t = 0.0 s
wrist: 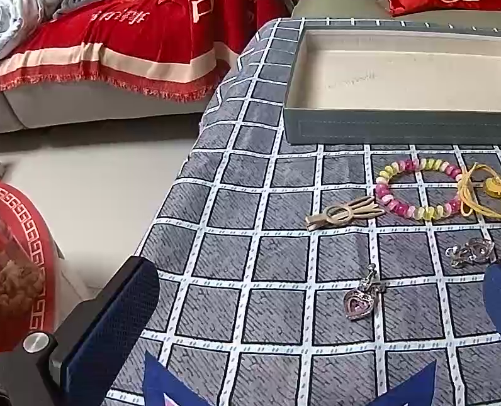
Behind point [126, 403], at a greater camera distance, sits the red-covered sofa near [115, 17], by 84.8 cm.
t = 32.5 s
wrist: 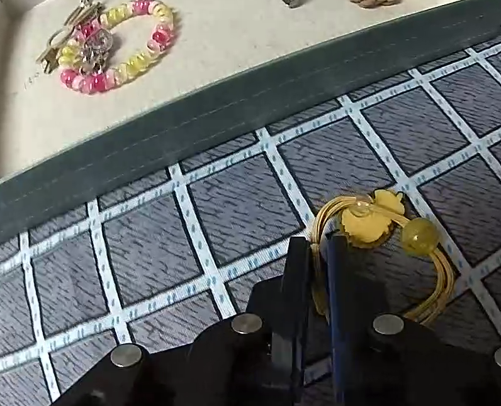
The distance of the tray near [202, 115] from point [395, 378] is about 10.8 cm.
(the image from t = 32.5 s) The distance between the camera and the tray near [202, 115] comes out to 13.9 cm.
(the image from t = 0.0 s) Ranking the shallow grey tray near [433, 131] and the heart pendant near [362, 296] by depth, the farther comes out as the shallow grey tray.
